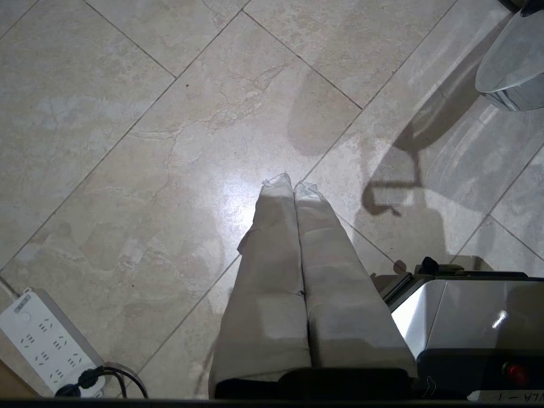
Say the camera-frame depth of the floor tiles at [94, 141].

The floor tiles at [94, 141] sits about 29.0 in away.

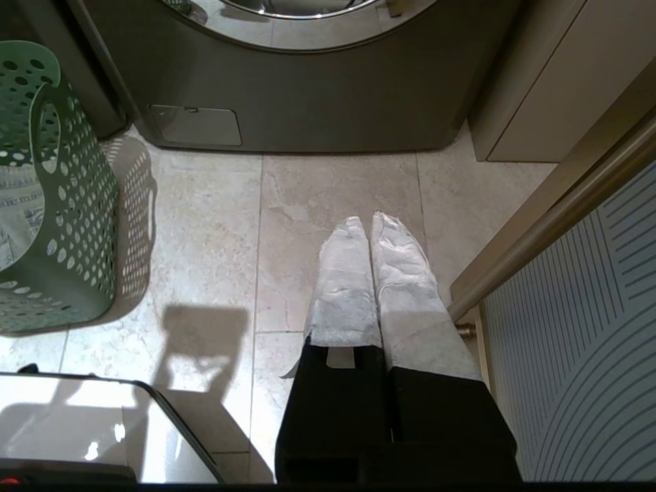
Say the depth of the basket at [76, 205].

The basket at [76, 205] sits about 25.5 in away.

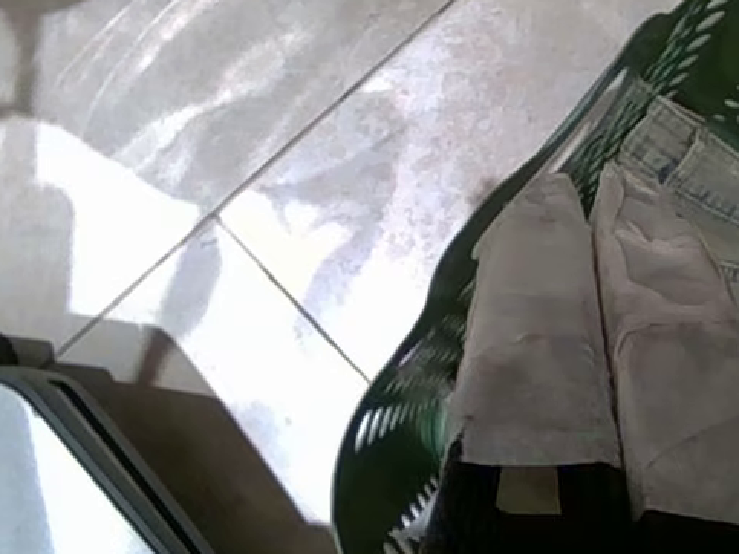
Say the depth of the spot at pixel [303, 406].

The spot at pixel [303, 406] sits about 28.4 in away.

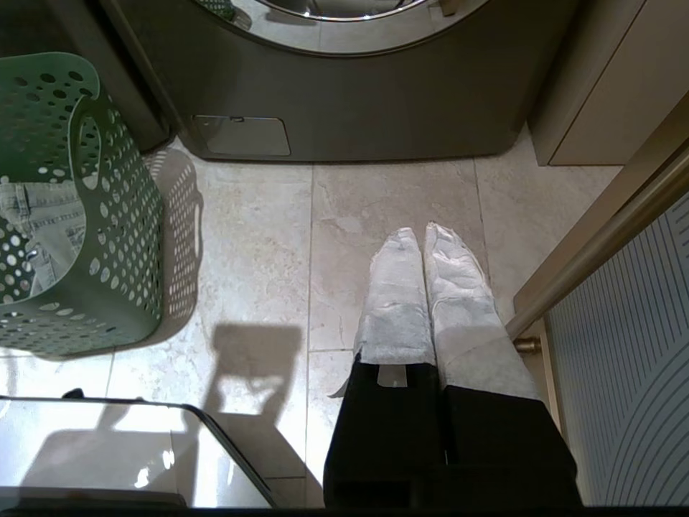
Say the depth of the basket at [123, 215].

The basket at [123, 215] sits about 27.3 in away.

